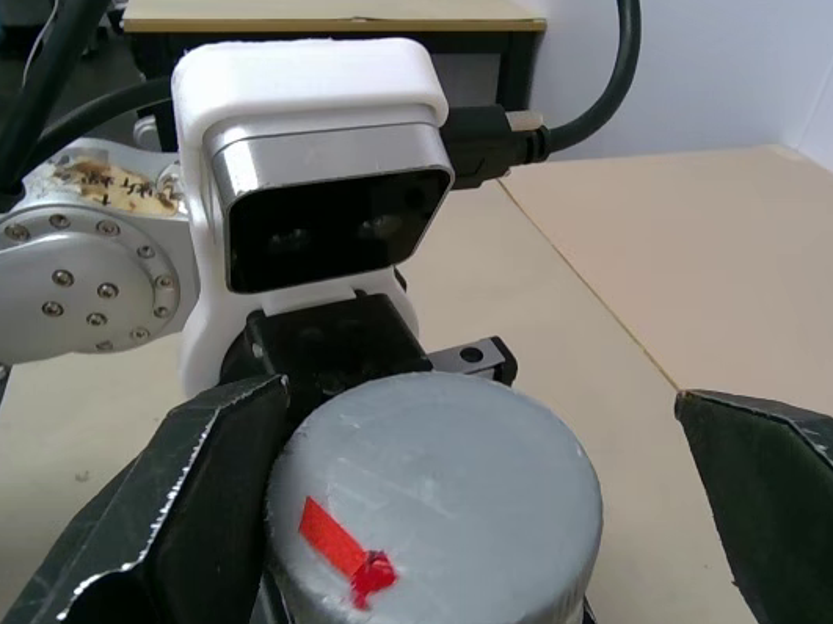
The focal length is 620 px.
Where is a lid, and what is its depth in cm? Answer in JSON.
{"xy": [433, 510], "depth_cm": 8.1}
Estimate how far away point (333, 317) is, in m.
0.143
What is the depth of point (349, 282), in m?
0.146
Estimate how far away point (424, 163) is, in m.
0.109
